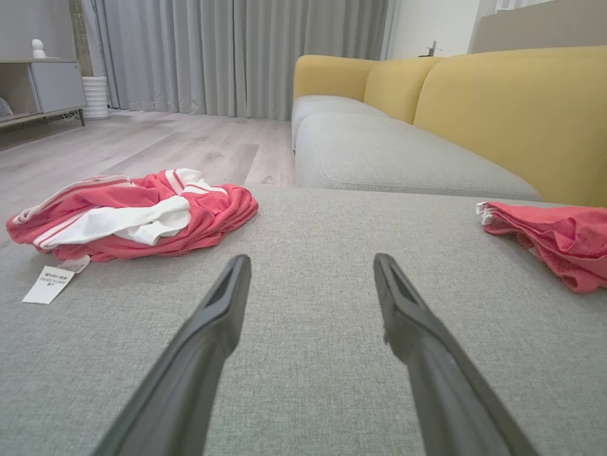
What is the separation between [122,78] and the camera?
136.70 inches

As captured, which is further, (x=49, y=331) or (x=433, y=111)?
(x=433, y=111)

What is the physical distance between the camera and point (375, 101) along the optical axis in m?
2.390

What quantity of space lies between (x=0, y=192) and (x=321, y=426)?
5.898 ft

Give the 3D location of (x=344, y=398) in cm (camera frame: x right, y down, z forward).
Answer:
(2.5, 10.2, 17.8)

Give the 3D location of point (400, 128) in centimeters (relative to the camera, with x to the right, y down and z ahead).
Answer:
(38.5, -39.0, 122.1)

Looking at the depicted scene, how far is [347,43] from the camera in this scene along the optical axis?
3452mm

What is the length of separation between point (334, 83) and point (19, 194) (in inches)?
92.66

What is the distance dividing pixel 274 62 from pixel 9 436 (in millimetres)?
3872

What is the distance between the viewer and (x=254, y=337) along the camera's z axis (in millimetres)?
211

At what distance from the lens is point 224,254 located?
29.3 cm

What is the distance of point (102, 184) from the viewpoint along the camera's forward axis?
28.2cm

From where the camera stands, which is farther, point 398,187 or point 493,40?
point 493,40

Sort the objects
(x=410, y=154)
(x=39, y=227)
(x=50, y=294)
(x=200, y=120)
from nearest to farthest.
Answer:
(x=50, y=294), (x=39, y=227), (x=410, y=154), (x=200, y=120)

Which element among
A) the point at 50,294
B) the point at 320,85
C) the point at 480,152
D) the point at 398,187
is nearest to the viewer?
the point at 50,294

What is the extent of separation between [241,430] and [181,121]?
3.416 metres

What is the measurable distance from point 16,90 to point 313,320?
282.7cm

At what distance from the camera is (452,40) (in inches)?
75.35

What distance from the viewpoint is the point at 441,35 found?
205.3 centimetres

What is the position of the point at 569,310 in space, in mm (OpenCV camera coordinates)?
(226, 69, 245)

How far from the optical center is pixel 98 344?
0.661ft

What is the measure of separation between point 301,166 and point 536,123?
0.689 meters
